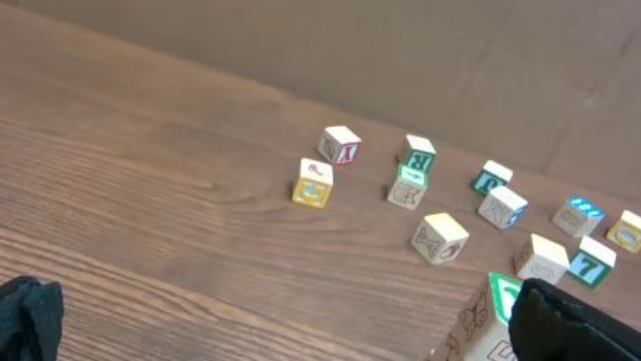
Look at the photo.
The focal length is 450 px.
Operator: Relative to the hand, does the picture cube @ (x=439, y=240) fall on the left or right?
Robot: right
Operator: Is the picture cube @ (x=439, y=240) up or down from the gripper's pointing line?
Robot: down
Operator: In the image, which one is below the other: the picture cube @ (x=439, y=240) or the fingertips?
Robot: the fingertips
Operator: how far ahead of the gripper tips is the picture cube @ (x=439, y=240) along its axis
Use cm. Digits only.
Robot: 23.6
